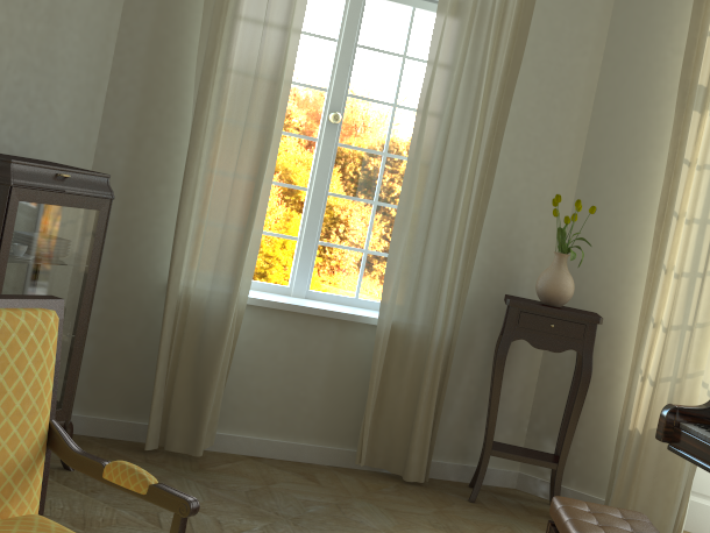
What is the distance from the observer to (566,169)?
594 centimetres

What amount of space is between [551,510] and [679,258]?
2099 millimetres

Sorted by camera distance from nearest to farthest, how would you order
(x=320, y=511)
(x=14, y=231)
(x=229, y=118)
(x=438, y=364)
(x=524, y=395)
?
1. (x=14, y=231)
2. (x=320, y=511)
3. (x=229, y=118)
4. (x=438, y=364)
5. (x=524, y=395)

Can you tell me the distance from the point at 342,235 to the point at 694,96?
2.11 metres

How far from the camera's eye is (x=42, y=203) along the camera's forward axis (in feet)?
14.4

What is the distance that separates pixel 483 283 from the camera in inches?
233

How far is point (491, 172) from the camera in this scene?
5.65 meters

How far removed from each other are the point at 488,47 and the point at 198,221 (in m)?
1.81

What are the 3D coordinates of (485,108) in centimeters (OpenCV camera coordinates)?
(72, -86, 559)

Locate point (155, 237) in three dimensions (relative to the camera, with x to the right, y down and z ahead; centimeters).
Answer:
(-105, -15, 545)

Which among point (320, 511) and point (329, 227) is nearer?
point (320, 511)

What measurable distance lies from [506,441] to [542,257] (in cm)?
109

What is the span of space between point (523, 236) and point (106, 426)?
99.3 inches

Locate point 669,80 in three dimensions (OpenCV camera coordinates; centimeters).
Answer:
(177, -104, 571)

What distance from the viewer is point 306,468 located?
566cm

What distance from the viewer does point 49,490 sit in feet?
14.9

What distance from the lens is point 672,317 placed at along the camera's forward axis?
5466mm

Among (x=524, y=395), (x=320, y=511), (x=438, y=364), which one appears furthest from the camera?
(x=524, y=395)

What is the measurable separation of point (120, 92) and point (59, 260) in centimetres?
116

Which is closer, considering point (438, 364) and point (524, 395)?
point (438, 364)

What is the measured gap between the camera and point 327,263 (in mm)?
6010

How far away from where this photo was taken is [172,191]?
5.45 meters

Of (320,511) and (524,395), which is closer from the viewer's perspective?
(320,511)
